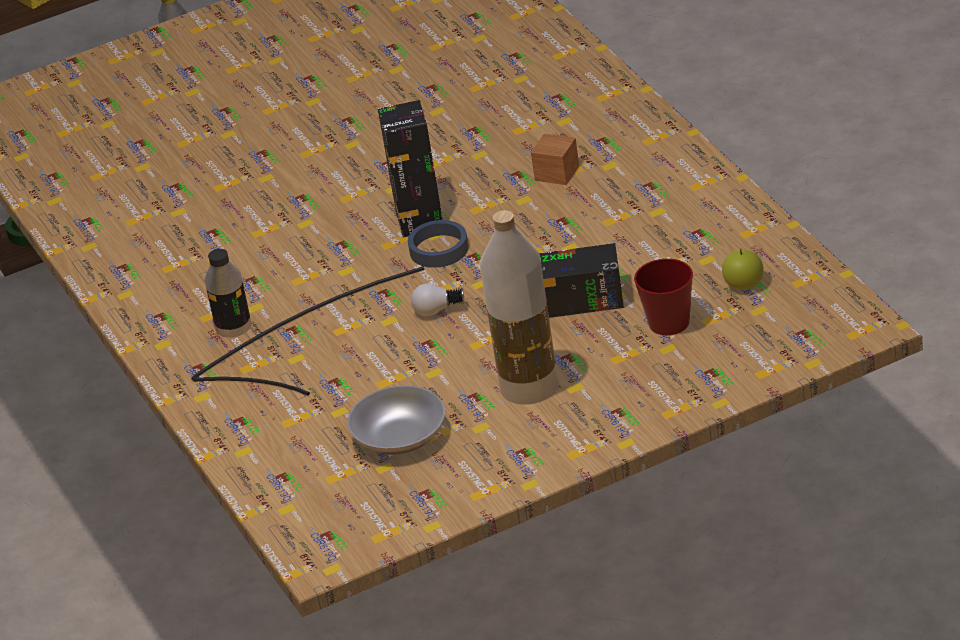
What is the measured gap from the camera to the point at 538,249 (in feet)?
17.530

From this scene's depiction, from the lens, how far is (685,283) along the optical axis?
5.129 meters

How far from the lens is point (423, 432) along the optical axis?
5.012 m

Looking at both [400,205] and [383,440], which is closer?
[383,440]

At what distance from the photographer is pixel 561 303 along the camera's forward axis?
17.005 ft

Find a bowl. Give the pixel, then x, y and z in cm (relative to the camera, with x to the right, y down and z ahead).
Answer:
[396,419], at (-12.3, 14.7, 504.4)

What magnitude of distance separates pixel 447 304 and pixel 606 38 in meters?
1.942

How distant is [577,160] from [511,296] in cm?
63.1

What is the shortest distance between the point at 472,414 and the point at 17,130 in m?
1.186

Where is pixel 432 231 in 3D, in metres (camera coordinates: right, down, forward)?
(-0.075, -0.140, 5.400)

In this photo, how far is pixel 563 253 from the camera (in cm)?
519.8

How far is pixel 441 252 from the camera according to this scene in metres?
5.329

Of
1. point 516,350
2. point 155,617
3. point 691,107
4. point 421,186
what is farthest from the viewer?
point 691,107

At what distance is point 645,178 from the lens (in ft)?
17.908

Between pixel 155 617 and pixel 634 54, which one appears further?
pixel 634 54

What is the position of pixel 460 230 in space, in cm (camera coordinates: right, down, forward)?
(-3.1, -14.1, 536.9)

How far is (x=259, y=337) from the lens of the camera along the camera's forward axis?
5250mm

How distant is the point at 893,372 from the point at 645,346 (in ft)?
3.536
